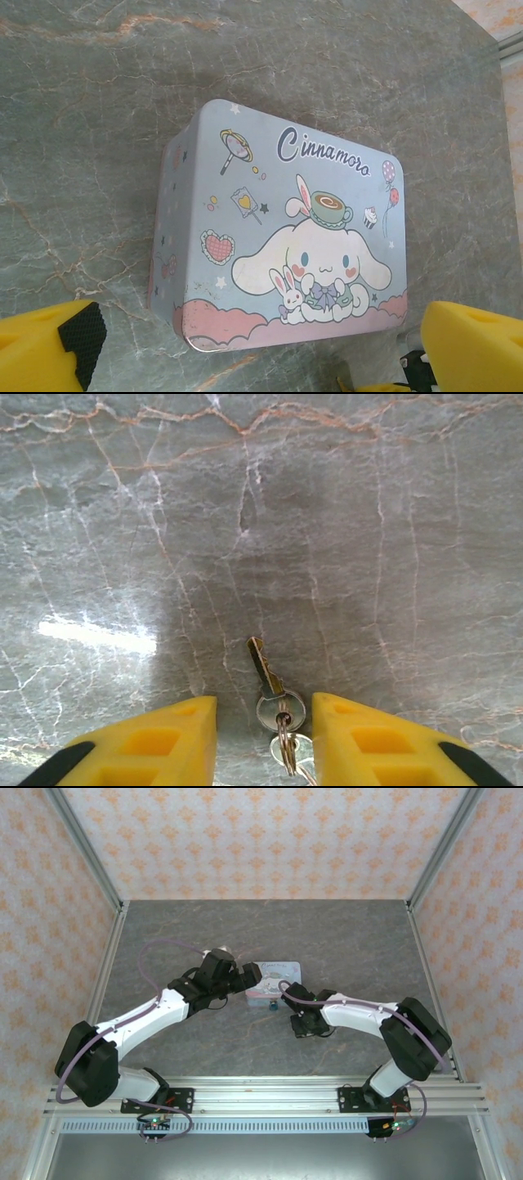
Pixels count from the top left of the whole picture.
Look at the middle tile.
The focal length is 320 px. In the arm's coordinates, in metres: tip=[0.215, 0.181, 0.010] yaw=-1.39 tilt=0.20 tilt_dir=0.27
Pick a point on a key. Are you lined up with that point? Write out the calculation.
Key: at (265, 665)
Going straight down, the gripper lands at: (266, 707)
Error right in the picture ≈ 0.000 m
Error up in the picture ≈ 0.014 m
Picture right, in the arm's axes = (cos(yaw), sin(yaw)) = (cos(-1.39), sin(-1.39)) = (0.180, -0.984)
Picture up, in the arm's axes = (-sin(yaw), cos(yaw)) = (0.984, 0.180)
Move = error right * picture right + error up * picture up = 0.000 * (0.180, -0.984) + 0.014 * (0.984, 0.180) = (0.014, 0.003) m
Goal = tip + move = (0.215, 0.181) + (0.014, 0.003) = (0.229, 0.184) m
Distance to move = sqrt(0.014^2 + 0.003^2) = 0.014 m
Lined up (within 0.02 m)? 0.014 < 0.02, so yes
